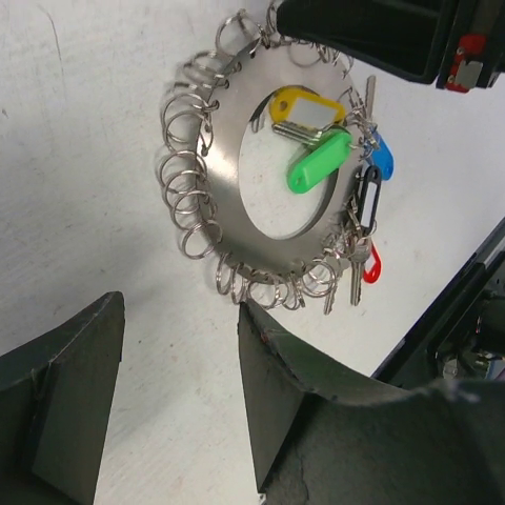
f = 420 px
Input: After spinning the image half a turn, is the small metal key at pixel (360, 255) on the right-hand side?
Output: no
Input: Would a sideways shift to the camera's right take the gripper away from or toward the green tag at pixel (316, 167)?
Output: toward
